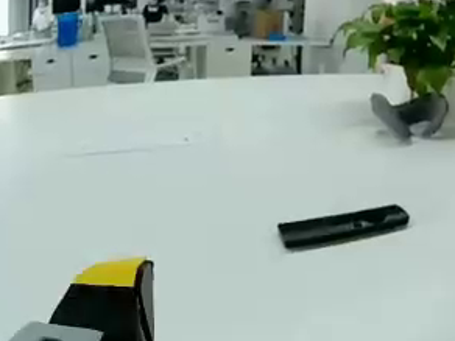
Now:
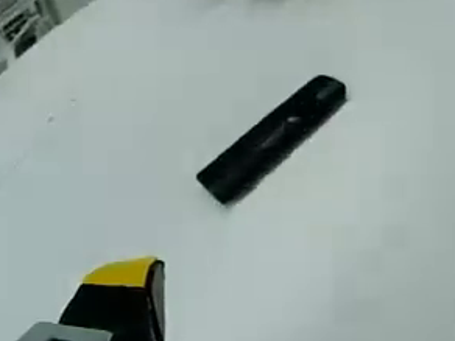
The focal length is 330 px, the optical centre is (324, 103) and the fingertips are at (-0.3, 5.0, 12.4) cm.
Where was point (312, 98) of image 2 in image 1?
[382, 217]
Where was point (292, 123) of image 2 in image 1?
[362, 225]
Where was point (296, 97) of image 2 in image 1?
[371, 211]
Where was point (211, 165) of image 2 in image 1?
[291, 223]
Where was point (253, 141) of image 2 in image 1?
[328, 222]
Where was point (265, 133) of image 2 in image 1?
[339, 221]
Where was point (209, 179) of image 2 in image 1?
[286, 230]
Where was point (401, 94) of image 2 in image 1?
[449, 237]
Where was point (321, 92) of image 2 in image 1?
[390, 216]
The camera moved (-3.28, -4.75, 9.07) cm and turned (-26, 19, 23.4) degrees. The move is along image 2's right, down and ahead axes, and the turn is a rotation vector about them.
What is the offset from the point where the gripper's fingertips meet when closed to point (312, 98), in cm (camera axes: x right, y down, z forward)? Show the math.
Same point in image 1: (382, 217)
Lens distortion: too large to triangulate
Estimated depth ≈ 29.1 cm
Right of the camera = (x − centre x) × depth ÷ focal length = (312 − 324) × 29.1 ÷ 330 = -1.1 cm
Down from the camera = (y − centre y) × depth ÷ focal length = (98 − 103) × 29.1 ÷ 330 = -0.4 cm
From the fingertips = (right, down, depth) − fingertips = (-1.1, -0.4, 29.1) − (-0.3, 5.0, 12.4) = (-0.8, -5.4, 16.7) cm
Between the fingers? no
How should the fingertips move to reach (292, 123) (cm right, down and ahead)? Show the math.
Same point in image 1: (362, 225)
Lens distortion: too large to triangulate
Estimated depth ≈ 27.4 cm
Right of the camera = (x − centre x) × depth ÷ focal length = (292 − 324) × 27.4 ÷ 330 = -2.7 cm
Down from the camera = (y − centre y) × depth ÷ focal length = (123 − 103) × 27.4 ÷ 330 = 1.7 cm
From the fingertips = (right, down, depth) − fingertips = (-2.7, 1.7, 27.4) − (-0.3, 5.0, 12.4) = (-2.4, -3.3, 15.0) cm
Between the fingers? no
